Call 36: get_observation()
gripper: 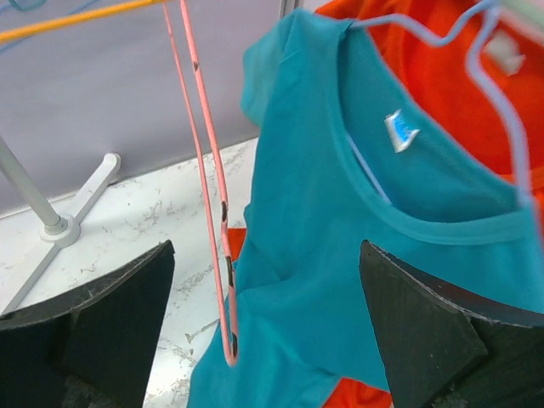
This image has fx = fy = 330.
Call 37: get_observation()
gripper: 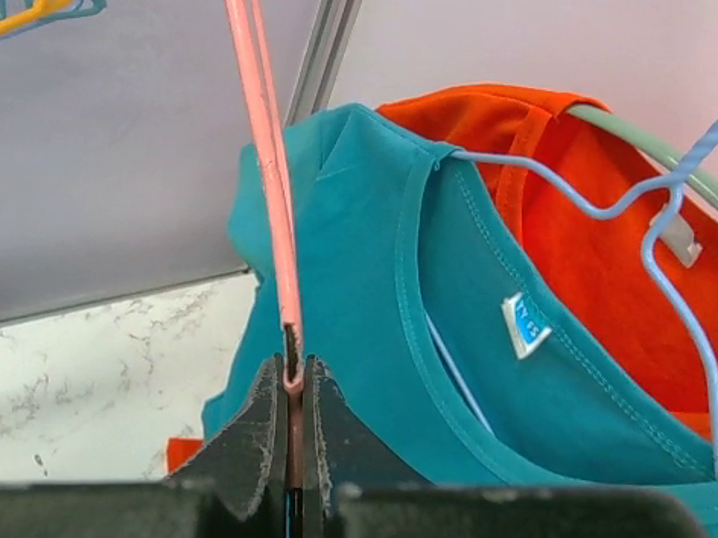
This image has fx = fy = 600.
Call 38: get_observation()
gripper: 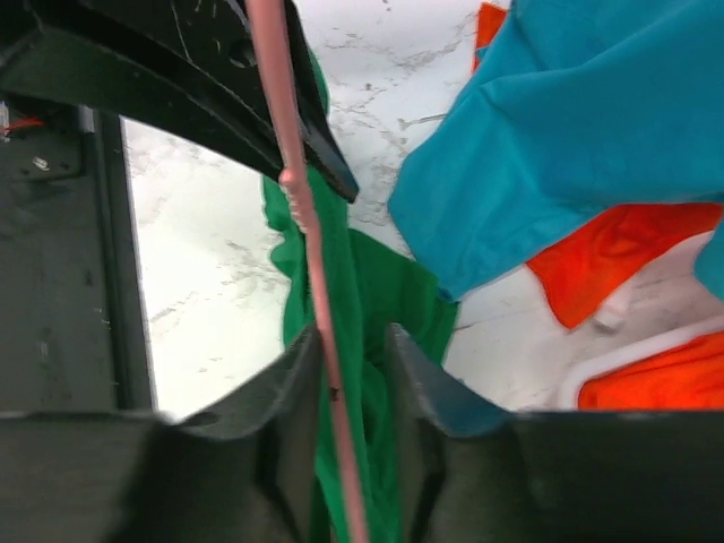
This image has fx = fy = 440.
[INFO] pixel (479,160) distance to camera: 496 millimetres
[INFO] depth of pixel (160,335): 442 millimetres
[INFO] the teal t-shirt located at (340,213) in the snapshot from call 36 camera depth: 316 millimetres
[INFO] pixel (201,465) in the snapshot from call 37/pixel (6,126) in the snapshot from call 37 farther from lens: Pixel (6,126) in the snapshot from call 37
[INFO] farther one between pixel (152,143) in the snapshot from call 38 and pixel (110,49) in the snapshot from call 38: Pixel (152,143) in the snapshot from call 38
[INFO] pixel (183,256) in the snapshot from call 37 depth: 792 millimetres
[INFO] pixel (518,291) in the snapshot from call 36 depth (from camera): 170 millimetres
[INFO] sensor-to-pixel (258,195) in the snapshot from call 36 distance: 492 millimetres
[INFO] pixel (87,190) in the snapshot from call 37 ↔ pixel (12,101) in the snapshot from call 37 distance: 132 millimetres
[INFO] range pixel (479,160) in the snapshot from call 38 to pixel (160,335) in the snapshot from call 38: 388 millimetres
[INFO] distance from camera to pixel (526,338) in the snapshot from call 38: 472 millimetres
